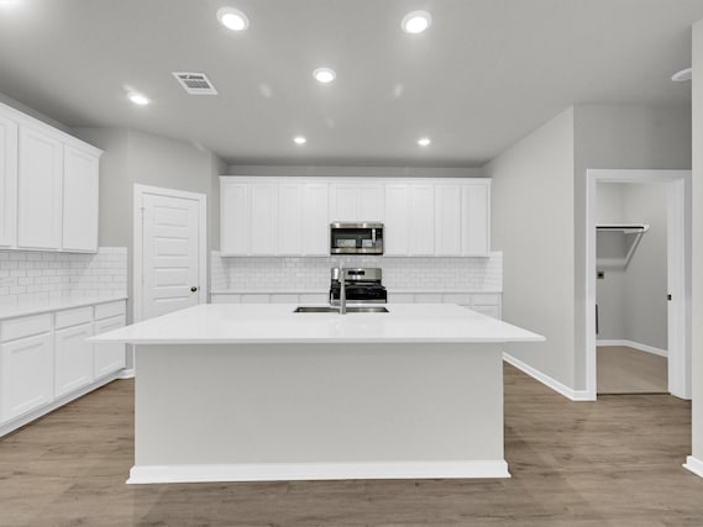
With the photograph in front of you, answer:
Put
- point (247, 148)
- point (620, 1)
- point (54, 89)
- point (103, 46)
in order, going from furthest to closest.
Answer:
point (247, 148) > point (54, 89) > point (103, 46) > point (620, 1)

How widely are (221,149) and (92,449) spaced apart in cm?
364

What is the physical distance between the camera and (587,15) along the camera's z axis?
2.27 meters

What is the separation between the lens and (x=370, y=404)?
2246 mm

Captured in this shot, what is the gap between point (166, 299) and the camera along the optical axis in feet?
14.5

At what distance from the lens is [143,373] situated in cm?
217

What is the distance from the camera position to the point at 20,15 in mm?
2240

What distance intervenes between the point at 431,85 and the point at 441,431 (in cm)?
263

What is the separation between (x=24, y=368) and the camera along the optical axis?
2.80 meters

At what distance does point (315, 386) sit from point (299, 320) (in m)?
0.43

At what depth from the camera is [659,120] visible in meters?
3.58

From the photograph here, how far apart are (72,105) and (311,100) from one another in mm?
2286

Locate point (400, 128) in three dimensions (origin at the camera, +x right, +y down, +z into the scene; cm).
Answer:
(54, -147, 413)

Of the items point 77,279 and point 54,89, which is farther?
point 77,279

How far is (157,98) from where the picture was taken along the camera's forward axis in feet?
11.0

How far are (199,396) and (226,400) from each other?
16cm

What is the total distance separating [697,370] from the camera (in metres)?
2.39

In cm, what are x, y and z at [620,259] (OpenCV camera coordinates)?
(412, -5, 584)

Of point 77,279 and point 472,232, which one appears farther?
point 472,232

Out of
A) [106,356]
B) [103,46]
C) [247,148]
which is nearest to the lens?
[103,46]

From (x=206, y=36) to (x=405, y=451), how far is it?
9.46 feet

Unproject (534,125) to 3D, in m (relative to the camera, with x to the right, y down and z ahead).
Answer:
(1.96, -1.48, 4.07)

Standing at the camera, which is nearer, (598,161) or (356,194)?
(598,161)
